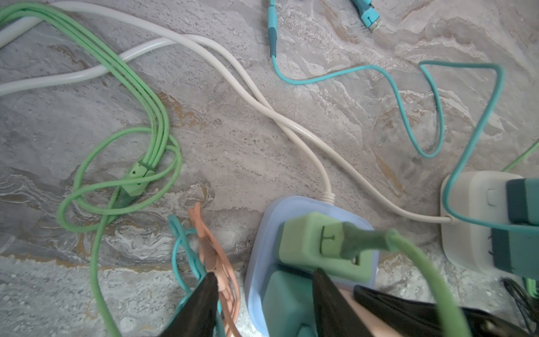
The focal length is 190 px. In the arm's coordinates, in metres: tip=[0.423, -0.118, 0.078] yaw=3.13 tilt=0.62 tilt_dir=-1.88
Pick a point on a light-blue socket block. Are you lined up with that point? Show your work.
Light-blue socket block: pixel (256, 263)
Going straight down, the gripper lands at: (252, 261)
Error right in the picture ≈ 0.003 m
Error up in the picture ≈ -0.001 m
Picture right, in the arm's axes = (cos(yaw), sin(yaw)) = (cos(3.13), sin(3.13)) = (-1.000, 0.012)
Picture up, in the arm's axes = (-sin(yaw), cos(yaw)) = (-0.012, -1.000)
Move = error right * picture right + error up * picture up = 0.003 * (-1.000, 0.012) + (-0.001) * (-0.012, -1.000) = (-0.003, 0.001) m
New position = tip + move = (0.423, -0.118) + (-0.003, 0.001) = (0.420, -0.117) m
Length of the move = sqrt((-0.003)^2 + 0.001^2) = 0.003 m
Lined up (within 0.02 m)? 0.003 < 0.02, so yes
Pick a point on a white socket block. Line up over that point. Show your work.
White socket block: pixel (469, 243)
Going straight down, the gripper lands at: (252, 261)
Error right in the picture ≈ 0.214 m
Error up in the picture ≈ -0.003 m
Picture right, in the arm's axes = (cos(yaw), sin(yaw)) = (cos(3.13), sin(3.13)) = (-1.000, 0.012)
Picture up, in the arm's axes = (-sin(yaw), cos(yaw)) = (-0.012, -1.000)
Move = error right * picture right + error up * picture up = 0.214 * (-1.000, 0.012) + (-0.003) * (-0.012, -1.000) = (-0.214, 0.006) m
New position = tip + move = (0.423, -0.118) + (-0.214, 0.006) = (0.209, -0.112) m
Length of the move = sqrt((-0.214)^2 + 0.006^2) = 0.214 m
Already lined up (within 0.02 m)? 0.214 >= 0.02, so no
